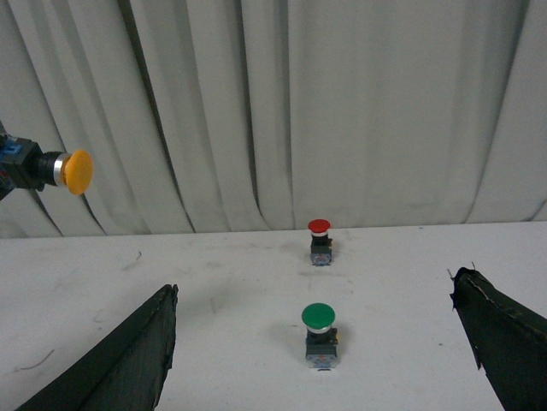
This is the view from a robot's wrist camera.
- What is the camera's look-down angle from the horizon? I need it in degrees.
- Approximately 25 degrees
